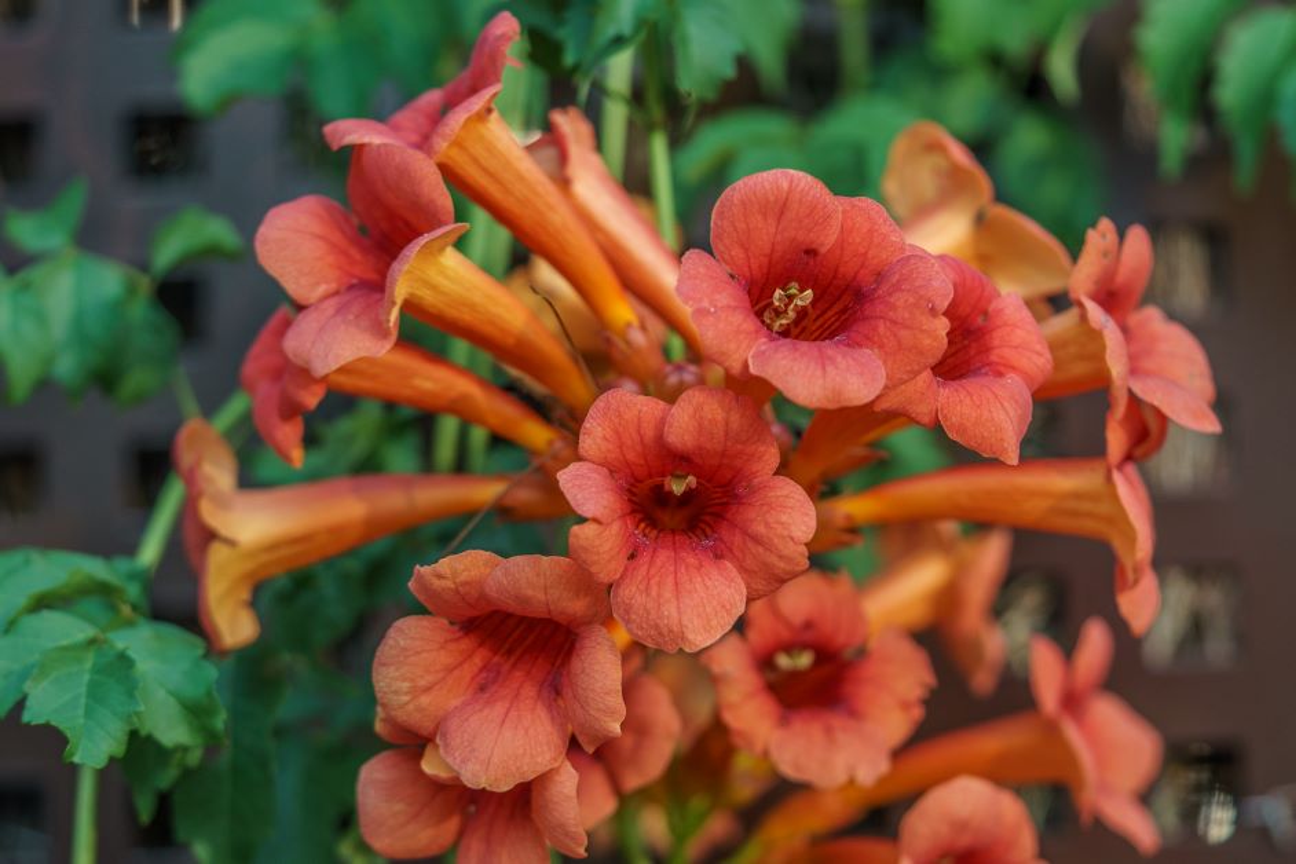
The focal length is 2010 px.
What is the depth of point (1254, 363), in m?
0.61
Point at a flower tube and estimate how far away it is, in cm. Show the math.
Position in the image: (293, 524)
Endpoints: (186, 544), (508, 483)
Size in the image = sqrt((508 - 186)**2 + (544 - 483)**2) = 328 px
Physical size ~ 7.0 cm
Depth = focal length * physical size / size in the image = 2010 * 7.0 / 328 = 42.9 cm
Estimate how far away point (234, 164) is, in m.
0.59
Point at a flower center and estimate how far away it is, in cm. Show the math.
Position in the image: (677, 505)
Endpoints: (633, 501), (721, 506)
Size in the image = sqrt((721 - 633)**2 + (506 - 501)**2) = 88 px
Physical size ~ 1.6 cm
Depth = focal length * physical size / size in the image = 2010 * 1.6 / 88 = 36.5 cm
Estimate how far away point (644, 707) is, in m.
0.42
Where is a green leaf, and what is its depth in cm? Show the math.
Position in the image: (80, 312)
Endpoints: (74, 252), (84, 391)
Size in the image = sqrt((84 - 74)**2 + (391 - 252)**2) = 139 px
Physical size ~ 3.5 cm
Depth = focal length * physical size / size in the image = 2010 * 3.5 / 139 = 50.6 cm
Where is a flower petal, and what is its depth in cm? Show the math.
Position in the image: (677, 595)
Endpoints: (612, 590), (746, 599)
Size in the image = sqrt((746 - 612)**2 + (599 - 590)**2) = 134 px
Physical size ~ 2.3 cm
Depth = focal length * physical size / size in the image = 2010 * 2.3 / 134 = 34.5 cm
